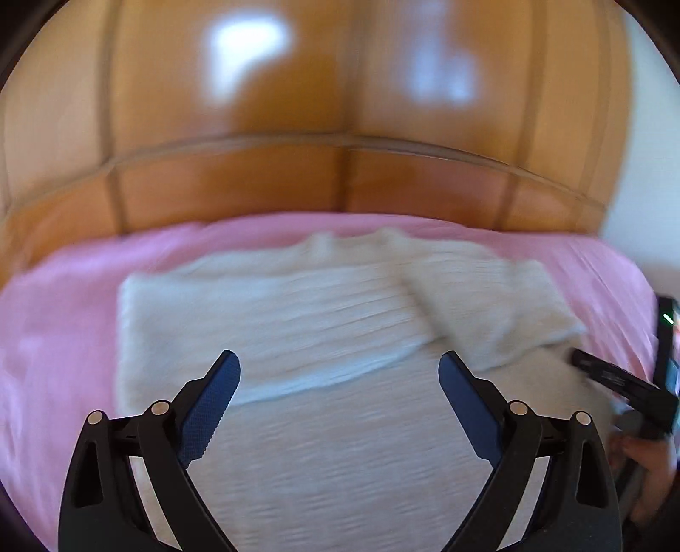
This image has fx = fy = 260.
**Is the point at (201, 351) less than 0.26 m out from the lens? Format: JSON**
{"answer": true}

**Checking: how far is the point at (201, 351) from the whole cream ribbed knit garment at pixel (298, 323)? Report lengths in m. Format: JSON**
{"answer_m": 0.085}

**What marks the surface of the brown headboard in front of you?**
It is divided into glossy panels by raised strips or seams.

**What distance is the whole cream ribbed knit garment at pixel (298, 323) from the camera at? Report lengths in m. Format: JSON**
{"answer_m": 0.206}

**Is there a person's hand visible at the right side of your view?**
Yes, at the lower right.

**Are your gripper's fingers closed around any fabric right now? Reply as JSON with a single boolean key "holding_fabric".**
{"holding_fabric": false}

